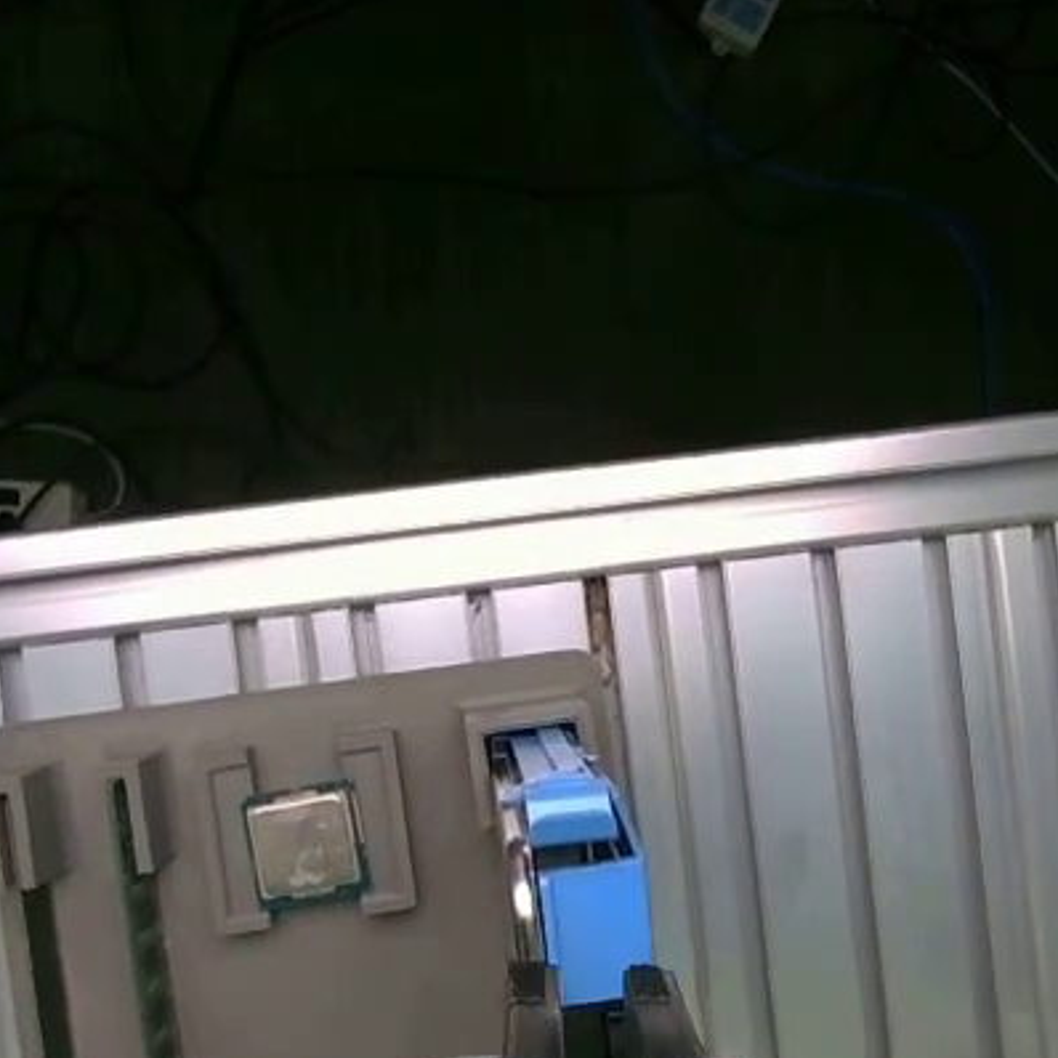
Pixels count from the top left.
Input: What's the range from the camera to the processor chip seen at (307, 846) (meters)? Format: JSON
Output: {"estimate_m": 0.335}
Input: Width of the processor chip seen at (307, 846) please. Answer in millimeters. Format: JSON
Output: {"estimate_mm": 35}
